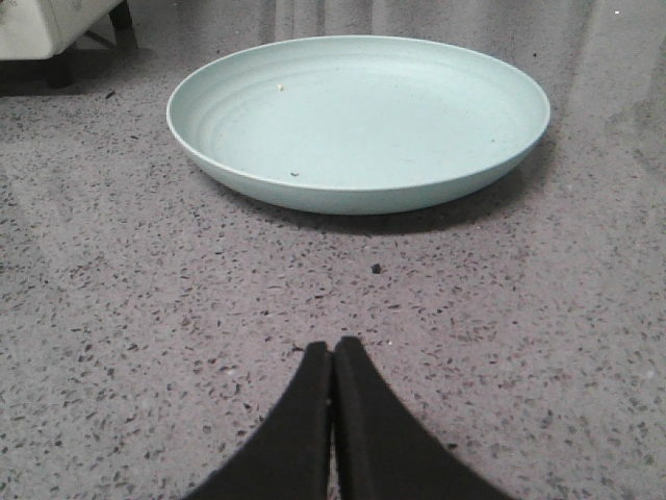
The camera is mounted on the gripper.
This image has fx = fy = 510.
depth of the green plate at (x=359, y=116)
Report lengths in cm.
31.1
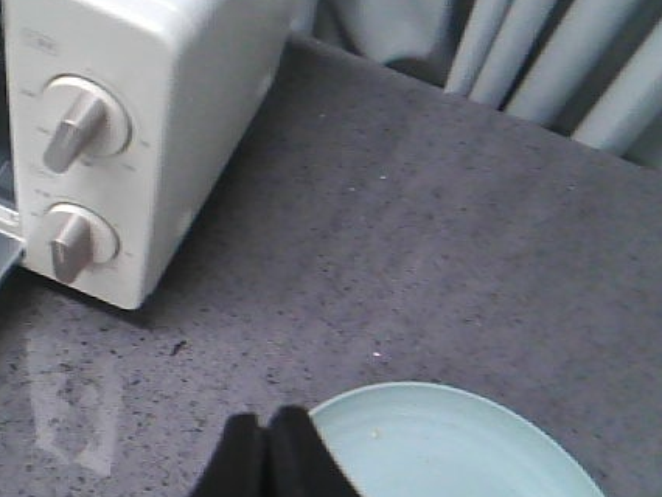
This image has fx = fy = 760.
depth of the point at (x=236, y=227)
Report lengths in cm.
47.4
